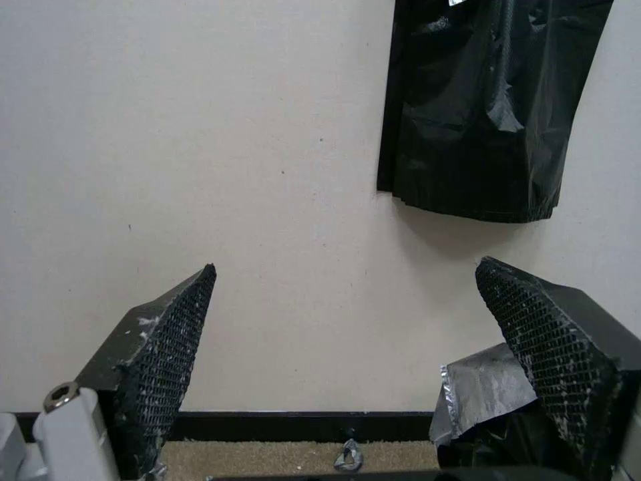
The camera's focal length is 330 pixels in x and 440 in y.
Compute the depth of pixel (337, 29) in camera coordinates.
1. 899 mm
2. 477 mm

2.

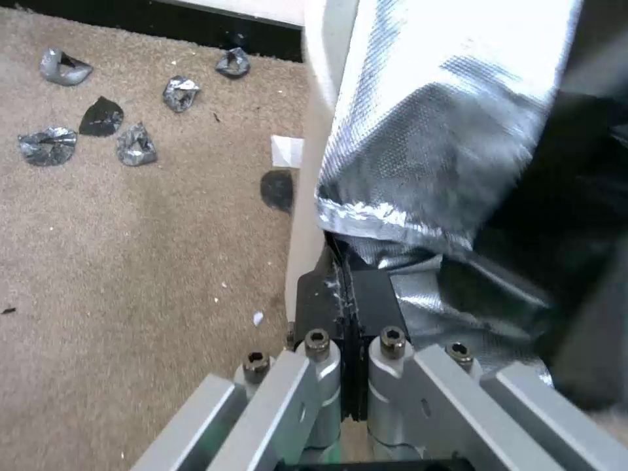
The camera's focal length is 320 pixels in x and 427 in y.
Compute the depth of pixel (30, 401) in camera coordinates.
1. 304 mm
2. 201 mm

1.

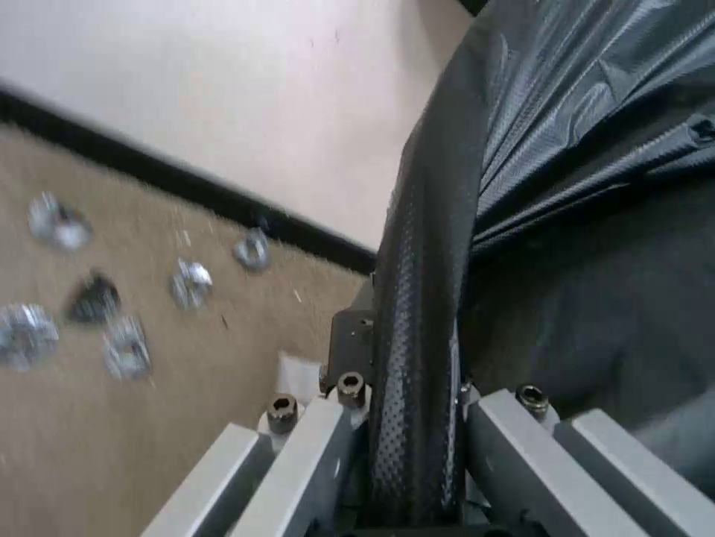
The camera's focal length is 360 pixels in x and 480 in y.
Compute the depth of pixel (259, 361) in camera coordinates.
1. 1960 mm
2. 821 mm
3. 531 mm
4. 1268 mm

3.

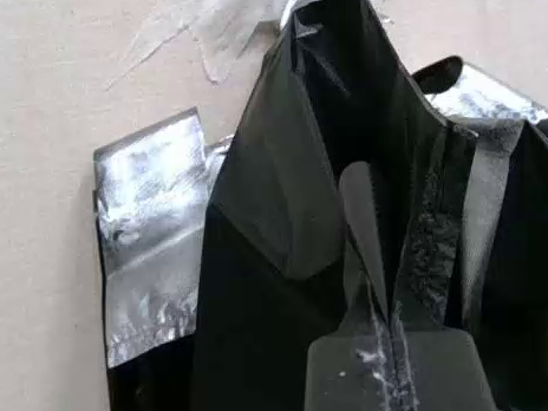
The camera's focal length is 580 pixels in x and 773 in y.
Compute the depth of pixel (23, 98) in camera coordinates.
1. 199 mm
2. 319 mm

2.

